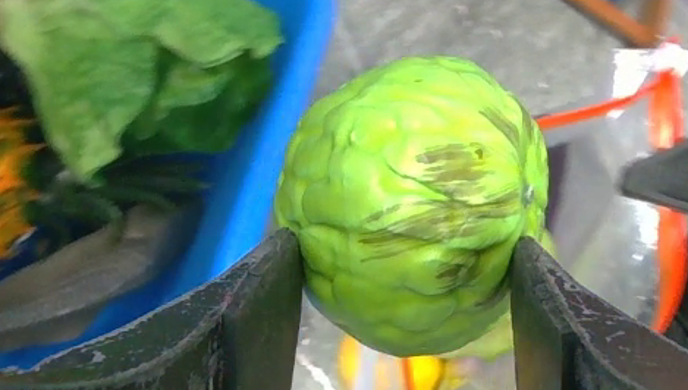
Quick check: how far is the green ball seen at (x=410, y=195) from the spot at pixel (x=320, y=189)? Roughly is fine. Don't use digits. Two centimetres.
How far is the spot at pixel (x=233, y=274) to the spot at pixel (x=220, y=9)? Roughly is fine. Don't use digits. Twenty-seven centimetres.
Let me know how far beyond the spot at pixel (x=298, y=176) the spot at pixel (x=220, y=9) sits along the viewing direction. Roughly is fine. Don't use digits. Twenty-one centimetres.
